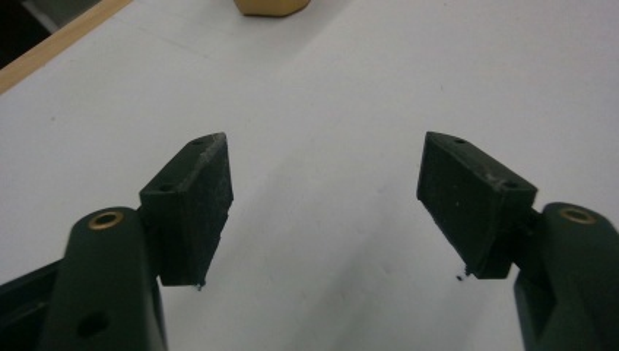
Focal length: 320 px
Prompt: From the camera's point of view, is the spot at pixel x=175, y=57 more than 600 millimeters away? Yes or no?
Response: no

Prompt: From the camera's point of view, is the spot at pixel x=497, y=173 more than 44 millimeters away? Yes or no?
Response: yes

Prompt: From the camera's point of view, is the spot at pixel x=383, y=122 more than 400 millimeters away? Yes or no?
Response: no

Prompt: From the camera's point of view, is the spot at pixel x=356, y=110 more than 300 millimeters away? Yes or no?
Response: no

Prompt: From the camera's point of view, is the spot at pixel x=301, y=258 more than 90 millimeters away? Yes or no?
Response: yes

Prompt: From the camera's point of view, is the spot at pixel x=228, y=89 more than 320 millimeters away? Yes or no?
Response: no

